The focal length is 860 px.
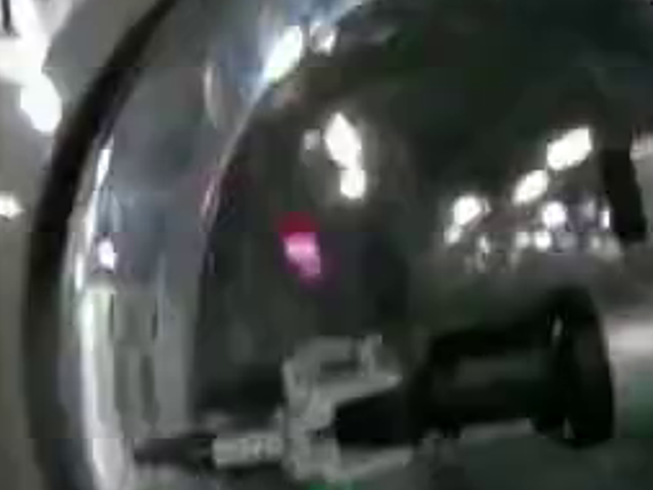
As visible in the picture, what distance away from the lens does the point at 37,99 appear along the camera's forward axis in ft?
1.548

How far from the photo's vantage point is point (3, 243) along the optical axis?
46.1cm

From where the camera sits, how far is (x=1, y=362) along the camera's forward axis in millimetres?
457

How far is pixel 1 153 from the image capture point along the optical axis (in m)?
0.465

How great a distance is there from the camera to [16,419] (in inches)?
17.84

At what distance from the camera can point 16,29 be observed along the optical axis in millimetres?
474
